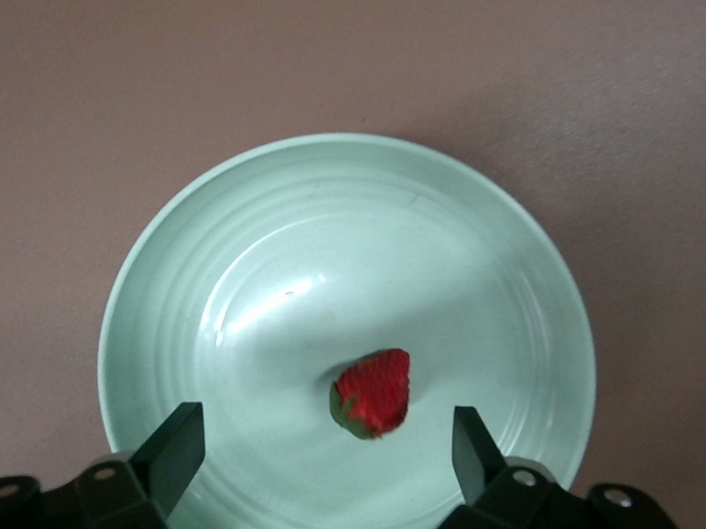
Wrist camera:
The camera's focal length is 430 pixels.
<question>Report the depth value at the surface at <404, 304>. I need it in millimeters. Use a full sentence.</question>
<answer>Seen from the camera, the surface at <404, 304> lies at a depth of 187 millimeters.</answer>
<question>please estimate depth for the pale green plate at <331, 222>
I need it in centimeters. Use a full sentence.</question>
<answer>The pale green plate at <331, 222> sits 18 centimeters from the camera.</answer>
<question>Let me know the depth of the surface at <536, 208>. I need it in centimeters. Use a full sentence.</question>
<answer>In camera coordinates, the surface at <536, 208> has a depth of 19 centimeters.</answer>
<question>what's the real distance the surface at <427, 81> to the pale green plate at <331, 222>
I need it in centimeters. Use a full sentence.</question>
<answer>A string stretched from the surface at <427, 81> to the pale green plate at <331, 222> would measure 7 centimeters.</answer>
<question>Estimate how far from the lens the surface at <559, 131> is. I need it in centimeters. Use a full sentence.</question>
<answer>The surface at <559, 131> appears at a camera distance of 18 centimeters.</answer>
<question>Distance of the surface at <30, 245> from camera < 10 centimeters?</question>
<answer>nope</answer>
